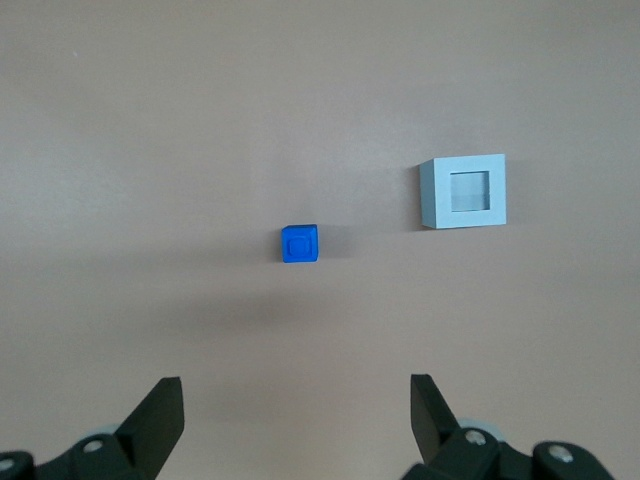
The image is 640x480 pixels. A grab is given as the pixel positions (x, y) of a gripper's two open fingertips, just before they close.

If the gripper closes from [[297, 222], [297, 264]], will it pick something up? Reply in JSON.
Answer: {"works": true}

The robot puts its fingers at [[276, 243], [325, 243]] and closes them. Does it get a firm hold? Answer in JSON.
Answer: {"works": true}

